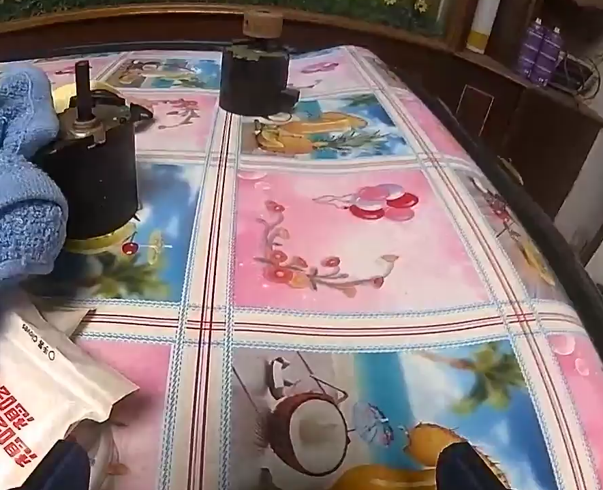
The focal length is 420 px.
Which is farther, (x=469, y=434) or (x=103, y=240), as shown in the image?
(x=103, y=240)

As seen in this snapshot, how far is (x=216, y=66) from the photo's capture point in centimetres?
47.0

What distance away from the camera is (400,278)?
207 mm

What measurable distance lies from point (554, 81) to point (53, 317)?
150.5cm

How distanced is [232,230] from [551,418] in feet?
0.596

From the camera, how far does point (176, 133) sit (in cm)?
30.6

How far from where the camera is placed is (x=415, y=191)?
0.874 feet

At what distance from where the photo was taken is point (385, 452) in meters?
0.136

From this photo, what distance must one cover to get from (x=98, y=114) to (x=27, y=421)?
149mm

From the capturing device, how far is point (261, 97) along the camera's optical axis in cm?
34.5

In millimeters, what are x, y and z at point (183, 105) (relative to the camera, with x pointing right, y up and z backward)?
(-102, 129, -355)

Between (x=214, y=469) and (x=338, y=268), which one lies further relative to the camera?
(x=338, y=268)

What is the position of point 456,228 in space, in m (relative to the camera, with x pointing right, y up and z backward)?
(0.092, 0.012, -0.237)

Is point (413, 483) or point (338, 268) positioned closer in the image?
point (413, 483)

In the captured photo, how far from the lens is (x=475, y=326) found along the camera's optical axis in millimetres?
183

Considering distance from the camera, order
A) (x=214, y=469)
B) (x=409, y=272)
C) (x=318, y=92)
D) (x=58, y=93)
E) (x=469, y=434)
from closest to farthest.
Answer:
(x=214, y=469), (x=469, y=434), (x=409, y=272), (x=58, y=93), (x=318, y=92)

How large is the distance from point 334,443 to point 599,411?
13.0cm

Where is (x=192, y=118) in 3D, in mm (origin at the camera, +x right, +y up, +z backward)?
(-88, 108, -333)

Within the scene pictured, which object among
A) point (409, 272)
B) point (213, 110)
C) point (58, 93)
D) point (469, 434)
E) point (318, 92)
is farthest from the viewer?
point (318, 92)

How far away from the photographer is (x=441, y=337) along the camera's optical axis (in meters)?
0.179

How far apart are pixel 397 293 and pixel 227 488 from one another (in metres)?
0.121

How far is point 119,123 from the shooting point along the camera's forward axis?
0.606 ft

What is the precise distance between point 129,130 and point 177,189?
6.0 cm
